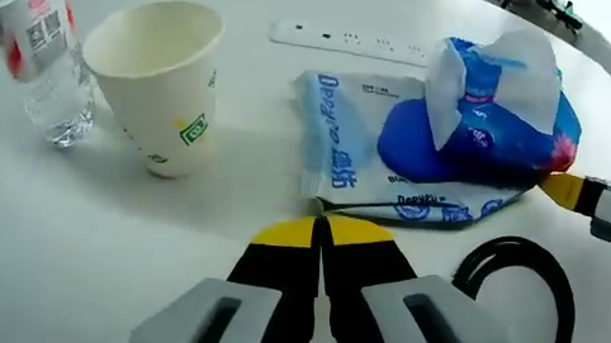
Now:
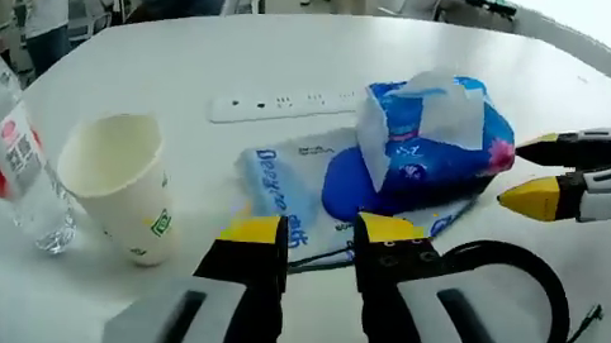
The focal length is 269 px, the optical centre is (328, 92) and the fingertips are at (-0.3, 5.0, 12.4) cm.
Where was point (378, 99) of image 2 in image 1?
[459, 52]
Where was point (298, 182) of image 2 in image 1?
[356, 119]
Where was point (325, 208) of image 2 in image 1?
[380, 154]
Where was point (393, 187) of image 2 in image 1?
[457, 149]
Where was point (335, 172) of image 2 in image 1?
[396, 121]
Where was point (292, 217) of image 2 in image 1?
[343, 154]
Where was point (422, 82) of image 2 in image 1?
[504, 50]
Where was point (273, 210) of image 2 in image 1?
[326, 143]
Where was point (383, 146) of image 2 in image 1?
[456, 101]
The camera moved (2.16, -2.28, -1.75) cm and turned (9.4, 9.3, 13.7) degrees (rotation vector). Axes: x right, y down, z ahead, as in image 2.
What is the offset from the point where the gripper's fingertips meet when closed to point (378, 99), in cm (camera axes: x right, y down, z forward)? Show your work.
Match in image 1: (459, 52)
Lens distortion: too large to triangulate
Estimated depth ≈ 21.8 cm
Right of the camera = (x − centre x) × depth ÷ focal length = (378 − 328) × 21.8 ÷ 269 = 4.1 cm
Down from the camera = (y − centre y) × depth ÷ focal length = (99 − 92) × 21.8 ÷ 269 = 0.6 cm
From the fingertips = (right, down, depth) − fingertips = (4.1, 0.6, 21.8) − (-0.3, 5.0, 12.4) = (4.4, -4.4, 9.4) cm
Would closing now pinch that exact spot? no
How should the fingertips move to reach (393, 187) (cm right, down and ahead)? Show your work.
Match in image 1: (457, 149)
Lens distortion: too large to triangulate
Estimated depth ≈ 18.1 cm
Right of the camera ≈ 4.7 cm
Down from the camera ≈ 6.8 cm
From the fingertips = (right, down, depth) − fingertips = (4.7, 6.8, 18.1) − (-0.3, 5.0, 12.4) = (5.0, 1.8, 5.7) cm
Would closing now pinch that exact spot? no
